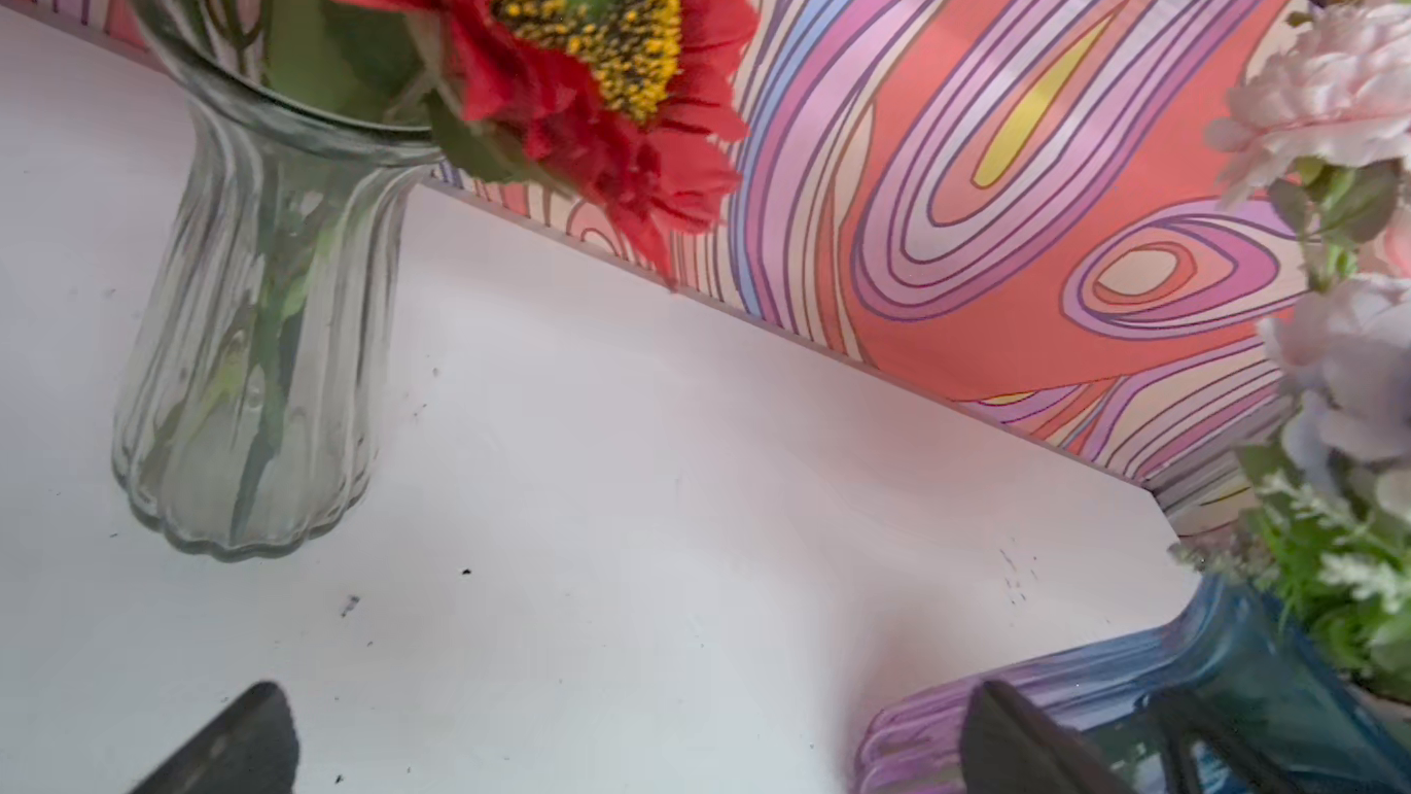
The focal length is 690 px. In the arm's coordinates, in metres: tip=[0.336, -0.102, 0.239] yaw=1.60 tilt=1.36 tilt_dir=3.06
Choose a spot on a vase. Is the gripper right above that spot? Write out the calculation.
Vase: pixel (246, 417)
Going straight down, the gripper lands: below the image
Offset right in the image ≈ -0.081 m
Offset up in the image ≈ 0.139 m
Image right, in the arm's axes = (cos(yaw), sin(yaw)) = (cos(1.60), sin(1.60)) = (-0.029, 1.000)
Image up, in the arm's axes = (-sin(yaw), cos(yaw)) = (-1.000, -0.029)
Move = offset right × image right + offset up × image up = -0.081 × (-0.029, 1.000) + 0.139 × (-1.000, -0.029) = (-0.137, -0.085) m
New position = tip + move = (0.336, -0.102) + (-0.137, -0.085) = (0.199, -0.187) m
Distance to move = √((-0.137)² + (-0.085)²) = 0.161 m
Lined up (within 0.02 m)? 0.161 ≥ 0.02, so no
